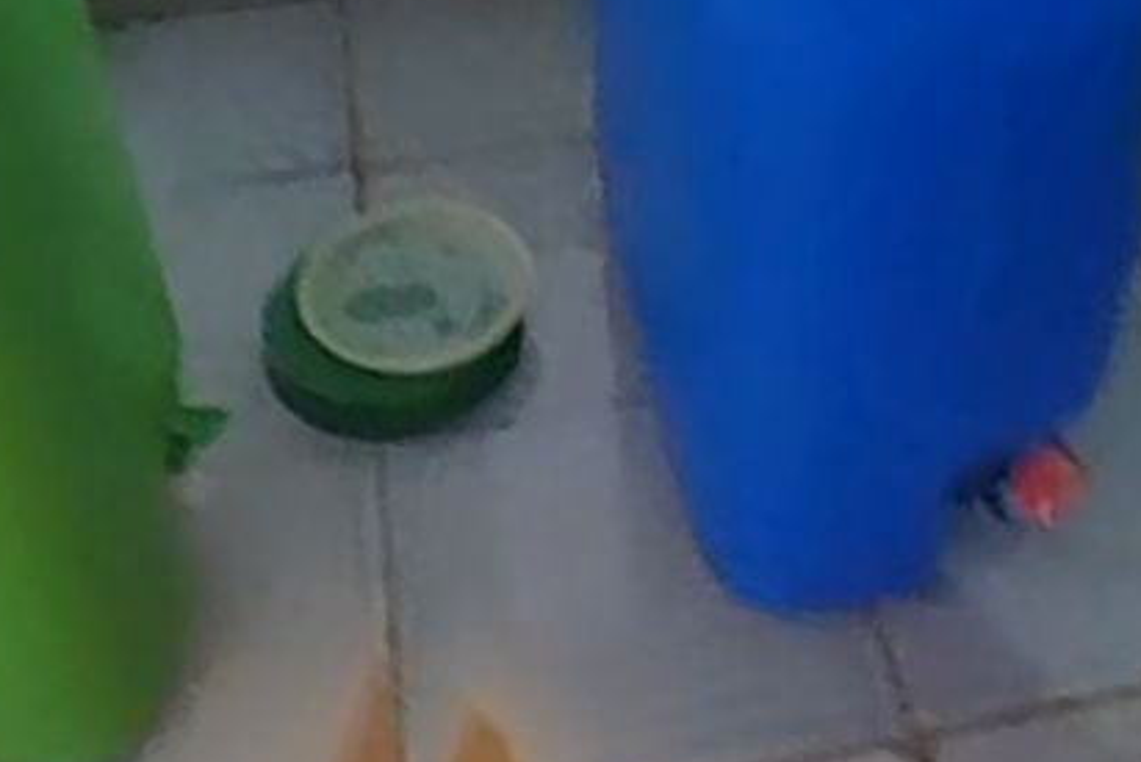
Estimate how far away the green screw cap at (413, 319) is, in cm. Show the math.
Opposite edges: (261, 316), (530, 316)
Physical size ≈ 13.4 cm
Size in the image = 530 - 261 = 269 px
Focal length ≈ 1820 px
Depth = focal length × physical size / size in the image = 1820 × 13.4 / 269 = 90.7 cm
